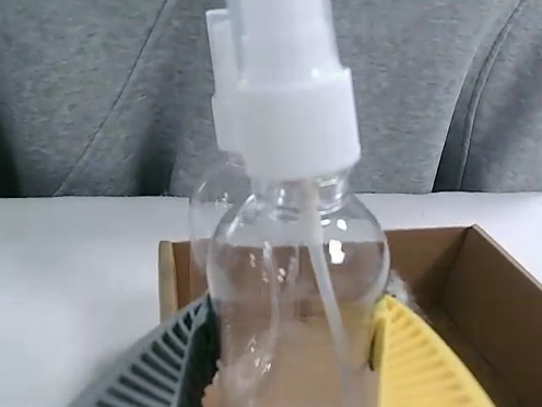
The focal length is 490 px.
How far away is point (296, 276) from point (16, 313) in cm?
23.2

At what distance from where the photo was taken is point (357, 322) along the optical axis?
0.345 ft

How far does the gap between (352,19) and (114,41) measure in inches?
6.75

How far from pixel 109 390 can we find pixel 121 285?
0.224 m

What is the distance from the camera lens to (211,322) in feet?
0.374

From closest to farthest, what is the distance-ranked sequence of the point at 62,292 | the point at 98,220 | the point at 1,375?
the point at 1,375 < the point at 62,292 < the point at 98,220

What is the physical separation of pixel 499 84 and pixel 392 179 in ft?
0.397

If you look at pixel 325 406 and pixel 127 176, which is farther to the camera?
pixel 127 176

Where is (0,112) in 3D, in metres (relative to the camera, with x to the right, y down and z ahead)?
(-0.208, -0.070, 0.383)

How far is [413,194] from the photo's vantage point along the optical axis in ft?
1.456

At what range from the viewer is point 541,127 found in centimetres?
44.3

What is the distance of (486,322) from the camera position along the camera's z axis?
260 millimetres

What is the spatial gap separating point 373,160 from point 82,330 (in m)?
0.275

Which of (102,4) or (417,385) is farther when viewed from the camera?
(102,4)

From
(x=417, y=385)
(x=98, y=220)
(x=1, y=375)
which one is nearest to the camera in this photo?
(x=417, y=385)

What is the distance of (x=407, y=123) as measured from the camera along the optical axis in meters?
0.412

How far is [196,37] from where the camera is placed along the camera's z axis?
1.165 ft

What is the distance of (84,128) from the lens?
0.392 m

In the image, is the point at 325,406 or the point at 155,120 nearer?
the point at 325,406

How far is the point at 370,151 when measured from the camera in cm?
42.9

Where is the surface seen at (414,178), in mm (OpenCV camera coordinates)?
(129, -22, 441)

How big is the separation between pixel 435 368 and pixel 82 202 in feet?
1.103

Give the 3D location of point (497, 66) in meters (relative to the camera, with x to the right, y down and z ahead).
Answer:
(0.190, -0.115, 0.416)
